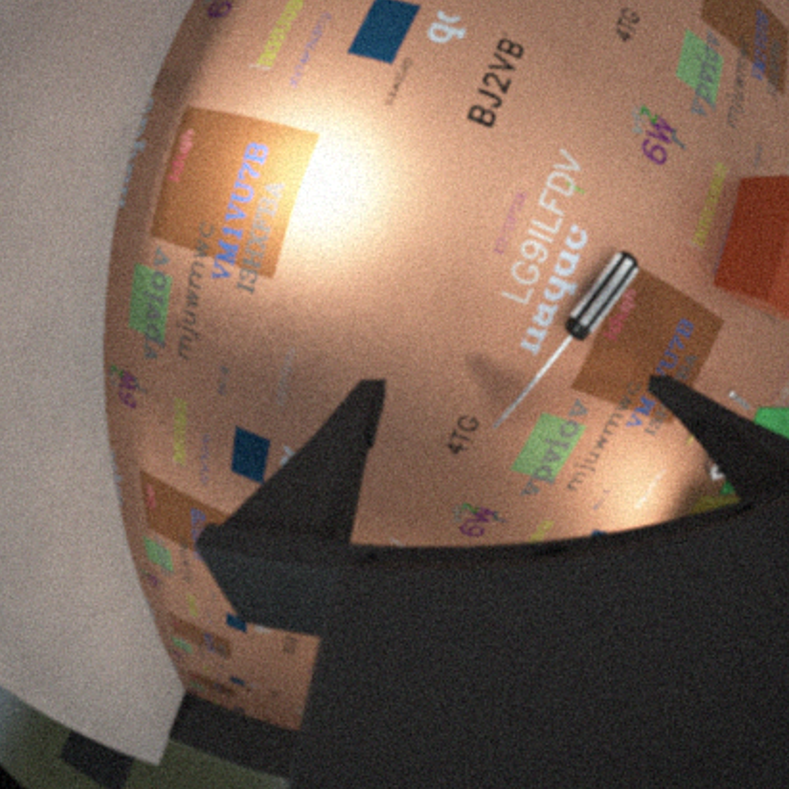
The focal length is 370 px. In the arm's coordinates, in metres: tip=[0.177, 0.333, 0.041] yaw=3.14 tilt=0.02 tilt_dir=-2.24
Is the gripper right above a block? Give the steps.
Block: pixel (772, 246)
Going straight down, the gripper lands at: (481, 309)
Offset right in the picture ≈ 0.191 m
Offset up in the picture ≈ 0.058 m
Picture right, in the arm's axes = (cos(yaw), sin(yaw)) = (cos(3.14), sin(3.14)) = (-1.000, 0.002)
Picture up, in the arm's axes = (-sin(yaw), cos(yaw)) = (-0.002, -1.000)
Move = offset right × picture right + offset up × picture up = 0.191 × (-1.000, 0.002) + 0.058 × (-0.002, -1.000) = (-0.191, -0.058) m
Target = tip + move = (0.177, 0.333) + (-0.191, -0.058) = (-0.014, 0.275) m
Length of the move = √((-0.191)² + (-0.058)²) = 0.200 m
Lined up (within 0.02 m)? 0.200 ≥ 0.02, so no
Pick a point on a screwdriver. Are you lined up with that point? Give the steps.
Screwdriver: pixel (590, 309)
Going straight down, the gripper lands at: (481, 309)
Offset right in the picture ≈ 0.066 m
Offset up in the picture ≈ 0.005 m
Picture right, in the arm's axes = (cos(yaw), sin(yaw)) = (cos(3.14), sin(3.14)) = (-1.000, 0.002)
Picture up, in the arm's axes = (-sin(yaw), cos(yaw)) = (-0.002, -1.000)
Move = offset right × picture right + offset up × picture up = 0.066 × (-1.000, 0.002) + 0.005 × (-0.002, -1.000) = (-0.066, -0.005) m
Target = tip + move = (0.177, 0.333) + (-0.066, -0.005) = (0.111, 0.328) m
Length of the move = √((-0.066)² + (-0.005)²) = 0.066 m
Lined up (within 0.02 m)? 0.066 ≥ 0.02, so no
